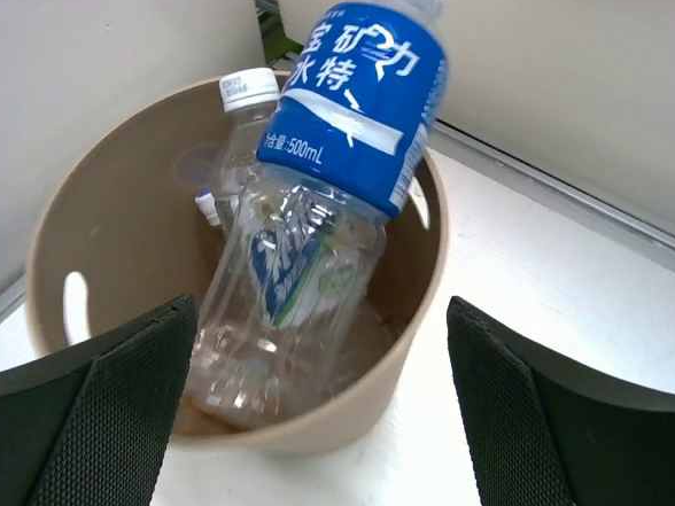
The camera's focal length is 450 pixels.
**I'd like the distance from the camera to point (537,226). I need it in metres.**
0.461

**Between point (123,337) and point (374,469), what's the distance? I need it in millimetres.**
314

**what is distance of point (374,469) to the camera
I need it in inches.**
14.4

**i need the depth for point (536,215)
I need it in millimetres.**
467

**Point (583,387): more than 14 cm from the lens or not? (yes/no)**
No.

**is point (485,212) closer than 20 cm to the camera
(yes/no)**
No.

